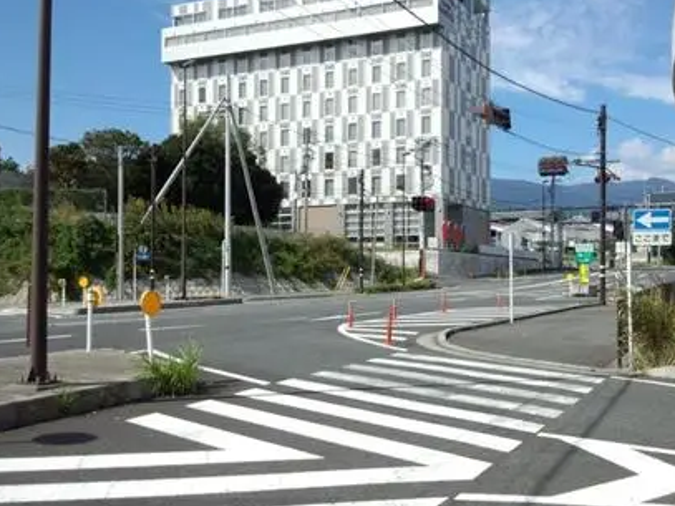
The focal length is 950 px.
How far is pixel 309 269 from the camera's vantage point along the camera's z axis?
6892cm

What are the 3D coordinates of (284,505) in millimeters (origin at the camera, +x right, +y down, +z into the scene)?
(-386, 1843, 6932)

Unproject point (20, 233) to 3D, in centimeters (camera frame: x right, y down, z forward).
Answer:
(-1728, -108, 5289)

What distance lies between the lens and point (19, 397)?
1048 centimetres

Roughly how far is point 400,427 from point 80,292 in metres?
42.9

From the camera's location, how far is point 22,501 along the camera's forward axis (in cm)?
702

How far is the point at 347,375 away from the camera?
1502 centimetres

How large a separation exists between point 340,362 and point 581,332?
9381mm

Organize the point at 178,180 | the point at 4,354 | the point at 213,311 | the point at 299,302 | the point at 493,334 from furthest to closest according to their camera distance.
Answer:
the point at 178,180, the point at 299,302, the point at 213,311, the point at 493,334, the point at 4,354

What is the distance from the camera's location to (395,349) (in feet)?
65.5

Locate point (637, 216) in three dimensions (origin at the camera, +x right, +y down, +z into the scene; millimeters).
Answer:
(5998, -730, 18605)

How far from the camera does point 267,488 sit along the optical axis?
7.46m

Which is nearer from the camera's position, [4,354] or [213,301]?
[4,354]

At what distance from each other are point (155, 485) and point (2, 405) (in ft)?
10.3

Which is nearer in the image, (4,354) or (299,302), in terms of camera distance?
(4,354)

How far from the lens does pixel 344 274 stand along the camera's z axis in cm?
7183

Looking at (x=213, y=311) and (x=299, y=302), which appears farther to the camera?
(x=299, y=302)

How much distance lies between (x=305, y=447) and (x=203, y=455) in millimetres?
1009

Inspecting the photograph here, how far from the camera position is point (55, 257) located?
163 ft

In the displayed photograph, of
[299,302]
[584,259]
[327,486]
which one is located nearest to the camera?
[327,486]

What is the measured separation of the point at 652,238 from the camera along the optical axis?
59.9ft

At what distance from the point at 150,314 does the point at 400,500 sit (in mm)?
7729

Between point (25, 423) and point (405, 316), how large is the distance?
75.0 feet
